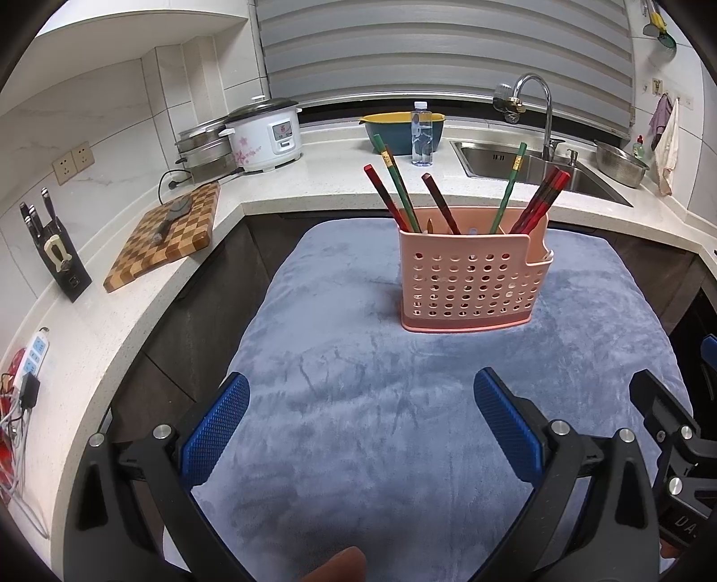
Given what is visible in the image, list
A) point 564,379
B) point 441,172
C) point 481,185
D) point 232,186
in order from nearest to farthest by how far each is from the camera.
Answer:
1. point 564,379
2. point 481,185
3. point 441,172
4. point 232,186

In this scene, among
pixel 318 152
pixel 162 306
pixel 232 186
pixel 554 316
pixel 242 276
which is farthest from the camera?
pixel 318 152

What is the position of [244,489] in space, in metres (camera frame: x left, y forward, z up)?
(0.116, 0.208, -0.202)

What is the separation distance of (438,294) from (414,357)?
80 mm

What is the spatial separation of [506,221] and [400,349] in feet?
0.671

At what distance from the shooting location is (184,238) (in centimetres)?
47.4

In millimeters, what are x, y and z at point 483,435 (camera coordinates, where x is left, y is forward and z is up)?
(-126, 231, -148)

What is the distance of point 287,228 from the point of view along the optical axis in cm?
67.7

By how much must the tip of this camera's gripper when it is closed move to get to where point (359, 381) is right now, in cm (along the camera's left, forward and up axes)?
(-0.1, 17.0, -6.8)

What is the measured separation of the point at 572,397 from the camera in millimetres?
230

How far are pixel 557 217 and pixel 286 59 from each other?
1.139m

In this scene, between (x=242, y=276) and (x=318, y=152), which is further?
(x=318, y=152)

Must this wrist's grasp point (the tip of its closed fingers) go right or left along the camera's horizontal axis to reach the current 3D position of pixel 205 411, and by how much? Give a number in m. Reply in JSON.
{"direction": "left", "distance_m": 0.053}

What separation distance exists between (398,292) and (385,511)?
0.964 ft

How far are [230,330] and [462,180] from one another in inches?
26.83

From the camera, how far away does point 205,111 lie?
0.870m

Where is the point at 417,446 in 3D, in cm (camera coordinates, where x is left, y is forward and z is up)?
(-5.7, 23.6, -15.3)

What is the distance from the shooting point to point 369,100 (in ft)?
3.100

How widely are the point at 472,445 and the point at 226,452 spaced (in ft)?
0.850

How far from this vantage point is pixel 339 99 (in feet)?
3.047

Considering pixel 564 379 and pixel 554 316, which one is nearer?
pixel 564 379

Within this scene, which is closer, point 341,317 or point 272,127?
point 341,317

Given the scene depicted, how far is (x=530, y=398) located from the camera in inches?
9.66

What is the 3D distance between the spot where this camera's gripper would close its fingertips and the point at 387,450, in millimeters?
164

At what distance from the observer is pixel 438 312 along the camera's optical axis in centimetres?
32.4

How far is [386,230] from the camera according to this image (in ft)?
1.775

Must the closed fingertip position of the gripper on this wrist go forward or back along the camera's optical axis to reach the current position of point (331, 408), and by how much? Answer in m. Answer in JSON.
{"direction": "forward", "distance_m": 0.148}
